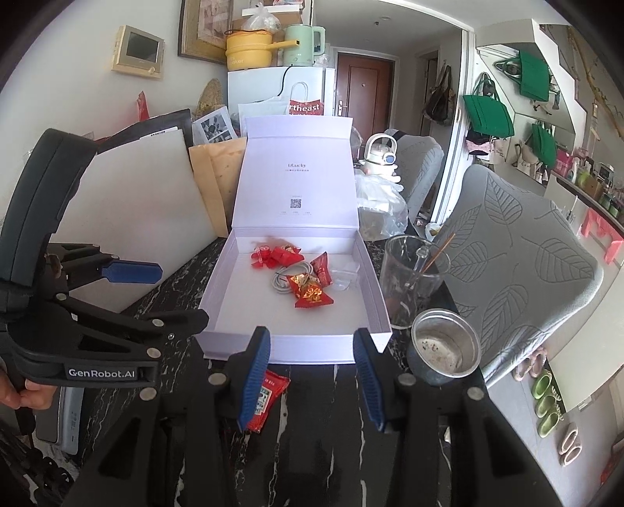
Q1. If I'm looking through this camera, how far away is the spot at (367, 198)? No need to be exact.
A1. 0.43 m

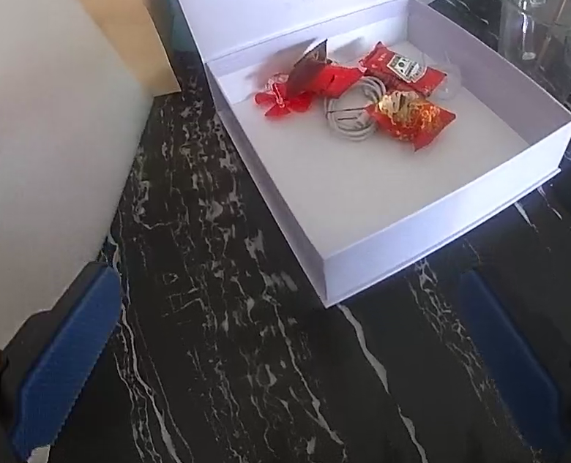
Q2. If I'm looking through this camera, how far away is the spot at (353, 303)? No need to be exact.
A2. 0.29 m

